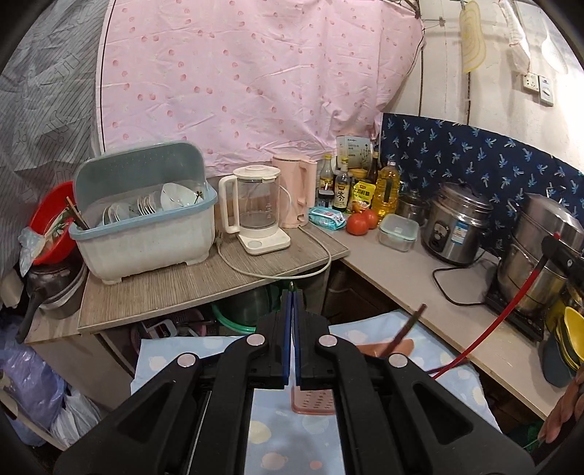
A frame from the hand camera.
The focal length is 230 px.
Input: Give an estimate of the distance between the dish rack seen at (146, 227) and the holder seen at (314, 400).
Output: 47.4 centimeters
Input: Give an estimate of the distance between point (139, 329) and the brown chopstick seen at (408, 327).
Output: 81.0 centimeters
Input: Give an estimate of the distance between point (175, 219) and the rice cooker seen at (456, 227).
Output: 82.7 centimeters
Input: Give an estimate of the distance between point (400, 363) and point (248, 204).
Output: 60.6 centimeters
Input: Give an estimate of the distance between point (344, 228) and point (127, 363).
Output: 91.3 centimeters
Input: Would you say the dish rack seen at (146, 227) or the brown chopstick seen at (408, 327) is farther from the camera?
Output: The dish rack
